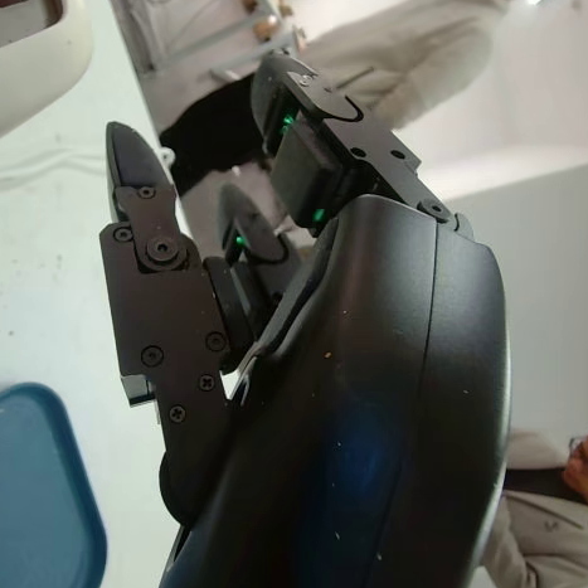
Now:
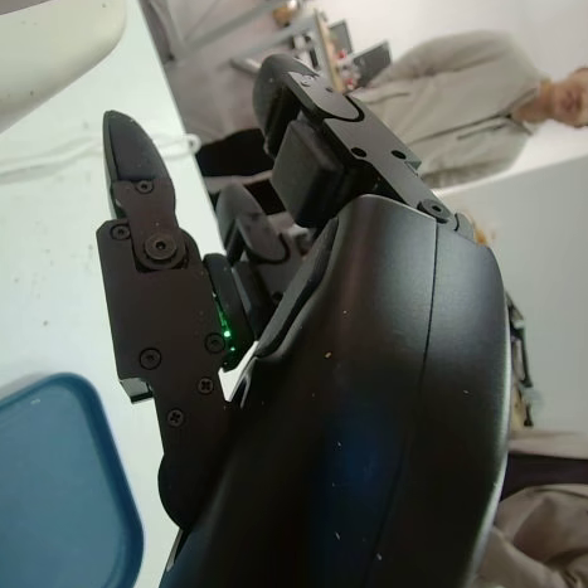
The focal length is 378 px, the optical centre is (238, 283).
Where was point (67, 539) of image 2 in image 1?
[29, 548]
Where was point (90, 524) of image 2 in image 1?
[52, 533]
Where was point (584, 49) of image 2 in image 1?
[547, 73]
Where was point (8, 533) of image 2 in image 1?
out of view
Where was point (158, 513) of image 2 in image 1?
[122, 521]
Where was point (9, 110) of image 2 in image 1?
out of view
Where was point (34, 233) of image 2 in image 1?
[2, 244]
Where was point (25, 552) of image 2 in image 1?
out of view
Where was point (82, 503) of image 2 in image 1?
[45, 512]
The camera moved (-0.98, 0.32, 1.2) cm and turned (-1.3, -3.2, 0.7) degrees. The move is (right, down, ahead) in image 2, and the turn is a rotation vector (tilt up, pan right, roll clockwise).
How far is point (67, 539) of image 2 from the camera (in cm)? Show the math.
In image 1: (29, 548)
Lens distortion: small
With the camera's turn undone = (29, 548) rotated by (1.3, 3.2, -0.7) degrees = (62, 531)
Disparity in y = 531 - 539 = -8 px, too small to triangulate
Depth by eye ≈ 24.6 cm
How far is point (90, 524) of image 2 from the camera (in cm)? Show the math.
In image 1: (52, 533)
Lens distortion: small
With the camera's turn undone = (52, 533) rotated by (1.3, 3.2, -0.7) degrees = (83, 517)
Disparity in x = 83 - 90 = -7 px, too small to triangulate
Depth by eye ≈ 26.2 cm
